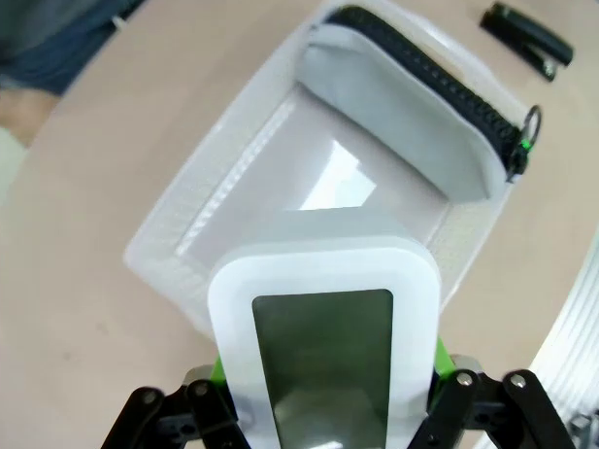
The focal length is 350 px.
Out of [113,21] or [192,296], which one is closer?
[192,296]

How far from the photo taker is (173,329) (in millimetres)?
298

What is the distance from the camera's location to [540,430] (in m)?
0.064

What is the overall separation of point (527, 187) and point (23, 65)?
578mm

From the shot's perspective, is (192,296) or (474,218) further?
(474,218)

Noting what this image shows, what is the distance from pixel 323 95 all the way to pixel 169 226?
0.167m

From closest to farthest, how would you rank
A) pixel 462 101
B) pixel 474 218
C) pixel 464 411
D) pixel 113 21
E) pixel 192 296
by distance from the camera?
pixel 464 411, pixel 462 101, pixel 192 296, pixel 474 218, pixel 113 21

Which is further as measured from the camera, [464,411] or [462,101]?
[462,101]

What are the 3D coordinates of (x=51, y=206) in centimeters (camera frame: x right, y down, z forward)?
(-25.1, -1.9, 29.6)

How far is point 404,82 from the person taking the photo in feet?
0.735

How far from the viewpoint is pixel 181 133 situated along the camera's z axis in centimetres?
30.9

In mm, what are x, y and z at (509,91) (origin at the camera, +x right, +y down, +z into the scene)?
(239, -152, 333)

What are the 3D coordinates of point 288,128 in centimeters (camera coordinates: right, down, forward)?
(-1.0, -8.8, 31.5)

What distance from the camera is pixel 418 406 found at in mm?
95

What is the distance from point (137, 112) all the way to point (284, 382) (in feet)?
0.999

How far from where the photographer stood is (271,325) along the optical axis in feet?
0.298

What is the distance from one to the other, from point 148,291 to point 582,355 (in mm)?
718

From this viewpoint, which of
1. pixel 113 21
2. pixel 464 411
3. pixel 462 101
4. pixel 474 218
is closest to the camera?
pixel 464 411

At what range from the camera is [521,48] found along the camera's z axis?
1.072ft

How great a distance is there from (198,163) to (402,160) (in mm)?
187

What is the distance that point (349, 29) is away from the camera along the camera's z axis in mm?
221

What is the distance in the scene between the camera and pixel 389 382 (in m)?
0.094

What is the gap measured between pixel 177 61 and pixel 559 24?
51.9cm
